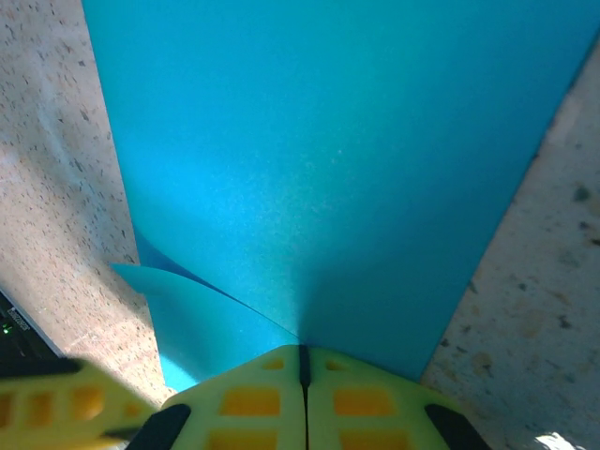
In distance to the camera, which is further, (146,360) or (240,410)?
(146,360)

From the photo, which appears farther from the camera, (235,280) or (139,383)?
(139,383)

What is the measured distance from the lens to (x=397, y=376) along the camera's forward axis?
72 mm

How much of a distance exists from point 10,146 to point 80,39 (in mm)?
111

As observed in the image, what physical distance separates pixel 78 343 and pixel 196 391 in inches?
10.66

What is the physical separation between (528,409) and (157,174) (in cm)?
9.8

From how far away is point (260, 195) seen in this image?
77mm

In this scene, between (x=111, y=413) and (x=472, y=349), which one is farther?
(x=111, y=413)

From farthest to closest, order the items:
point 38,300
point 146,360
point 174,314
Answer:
point 38,300 > point 146,360 > point 174,314

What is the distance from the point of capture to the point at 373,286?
0.069 meters

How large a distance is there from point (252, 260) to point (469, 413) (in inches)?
2.18

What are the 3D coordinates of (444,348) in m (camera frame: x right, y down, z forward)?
(0.026, 0.022, 0.066)

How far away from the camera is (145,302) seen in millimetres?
150

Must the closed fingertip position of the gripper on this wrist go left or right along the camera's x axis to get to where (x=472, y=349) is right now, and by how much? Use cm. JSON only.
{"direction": "right", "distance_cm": 2.8}

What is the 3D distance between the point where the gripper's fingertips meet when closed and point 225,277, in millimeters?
31

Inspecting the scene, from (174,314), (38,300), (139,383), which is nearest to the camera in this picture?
(174,314)

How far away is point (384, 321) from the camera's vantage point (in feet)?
0.234

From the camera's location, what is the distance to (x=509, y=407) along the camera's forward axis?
0.208ft

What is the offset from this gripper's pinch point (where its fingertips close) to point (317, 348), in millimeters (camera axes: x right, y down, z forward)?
(2, -7, -7)

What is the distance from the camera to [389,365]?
76 mm

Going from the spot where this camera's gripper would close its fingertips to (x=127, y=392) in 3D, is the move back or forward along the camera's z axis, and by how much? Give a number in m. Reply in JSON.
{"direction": "forward", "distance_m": 0.031}

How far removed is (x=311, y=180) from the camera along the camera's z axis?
0.219ft

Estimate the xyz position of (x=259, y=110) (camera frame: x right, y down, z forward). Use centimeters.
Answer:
(-0.8, -2.2, 6.7)

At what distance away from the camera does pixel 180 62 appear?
75 millimetres

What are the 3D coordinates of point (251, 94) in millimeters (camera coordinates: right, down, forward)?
(-9, -25, 67)

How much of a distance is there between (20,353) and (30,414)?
0.379 m

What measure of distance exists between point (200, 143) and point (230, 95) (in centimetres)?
1.6
